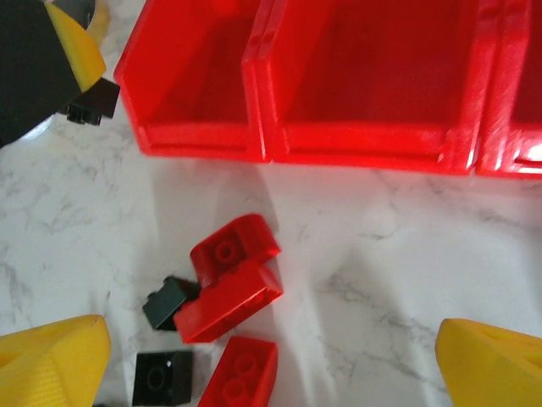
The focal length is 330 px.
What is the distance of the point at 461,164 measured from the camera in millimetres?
175

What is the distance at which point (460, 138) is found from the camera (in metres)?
0.169

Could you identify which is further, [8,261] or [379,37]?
[8,261]

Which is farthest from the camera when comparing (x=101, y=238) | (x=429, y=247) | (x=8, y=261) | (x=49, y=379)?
(x=8, y=261)

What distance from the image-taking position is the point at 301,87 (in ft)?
0.765

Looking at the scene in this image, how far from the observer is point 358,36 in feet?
0.885

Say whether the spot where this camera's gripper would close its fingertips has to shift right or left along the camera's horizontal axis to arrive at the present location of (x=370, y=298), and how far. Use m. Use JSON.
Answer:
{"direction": "right", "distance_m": 0.059}

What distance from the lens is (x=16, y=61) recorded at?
0.124m

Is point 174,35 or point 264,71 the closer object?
point 264,71

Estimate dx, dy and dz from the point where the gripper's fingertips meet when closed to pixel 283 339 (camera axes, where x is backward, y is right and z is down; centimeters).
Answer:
(-11.8, 0.7, 4.9)

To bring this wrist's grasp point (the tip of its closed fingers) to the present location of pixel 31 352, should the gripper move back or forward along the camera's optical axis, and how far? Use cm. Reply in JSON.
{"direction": "back", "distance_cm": 2.4}

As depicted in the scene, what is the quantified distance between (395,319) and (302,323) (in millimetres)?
56

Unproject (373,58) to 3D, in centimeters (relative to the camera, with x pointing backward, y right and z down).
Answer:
(-25.7, 8.0, -11.5)

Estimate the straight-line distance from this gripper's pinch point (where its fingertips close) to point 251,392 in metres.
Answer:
0.114

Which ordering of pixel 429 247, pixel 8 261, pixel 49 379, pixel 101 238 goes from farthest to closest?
pixel 8 261 → pixel 101 238 → pixel 429 247 → pixel 49 379

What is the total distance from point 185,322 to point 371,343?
0.369 feet

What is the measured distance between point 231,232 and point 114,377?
0.143 metres

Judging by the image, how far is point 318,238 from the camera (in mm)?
226

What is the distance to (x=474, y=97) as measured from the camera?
0.157m

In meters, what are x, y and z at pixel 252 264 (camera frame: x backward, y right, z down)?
(-0.203, -0.011, 0.036)

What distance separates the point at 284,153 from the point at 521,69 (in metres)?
0.127

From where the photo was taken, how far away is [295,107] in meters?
0.226

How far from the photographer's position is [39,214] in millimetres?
349

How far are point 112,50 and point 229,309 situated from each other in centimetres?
37.1

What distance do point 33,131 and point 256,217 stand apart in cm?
33.9

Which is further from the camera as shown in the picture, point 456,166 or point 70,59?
point 456,166

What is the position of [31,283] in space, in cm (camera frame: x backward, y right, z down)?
(-31.6, -22.9, 7.4)
